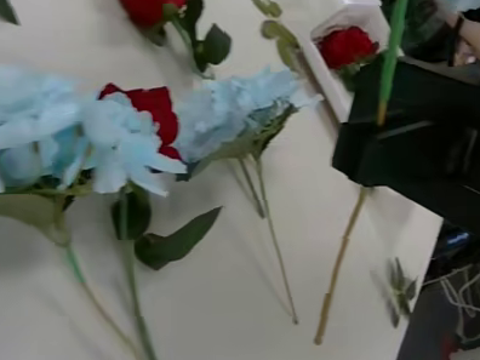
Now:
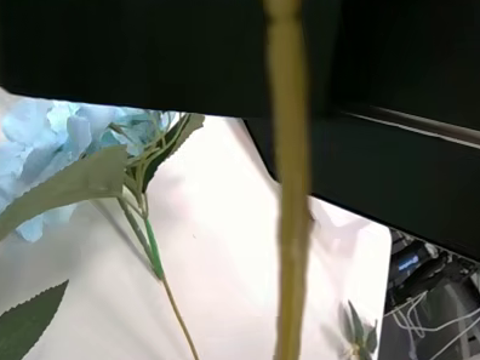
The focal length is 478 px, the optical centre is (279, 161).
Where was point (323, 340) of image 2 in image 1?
[370, 280]
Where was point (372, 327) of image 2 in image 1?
[413, 281]
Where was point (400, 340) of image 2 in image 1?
[448, 313]
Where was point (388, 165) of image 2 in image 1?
moved
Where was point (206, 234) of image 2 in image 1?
[292, 189]
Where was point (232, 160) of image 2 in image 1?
[313, 135]
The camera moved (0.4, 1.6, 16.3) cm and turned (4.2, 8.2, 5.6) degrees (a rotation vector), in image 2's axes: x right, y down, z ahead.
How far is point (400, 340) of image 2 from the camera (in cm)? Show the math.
Match in image 1: (448, 313)
Lens distortion: small
With the camera's turn undone = (448, 313) rotated by (-4.2, -8.2, -5.6) degrees = (393, 331)
Shift in y = 331 - 340 = -9 px, too small to triangulate
Depth ≈ 286.8 cm
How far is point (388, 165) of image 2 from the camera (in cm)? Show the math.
Match in image 1: it moved, so can't triangulate
Depth ≈ 8.4 cm
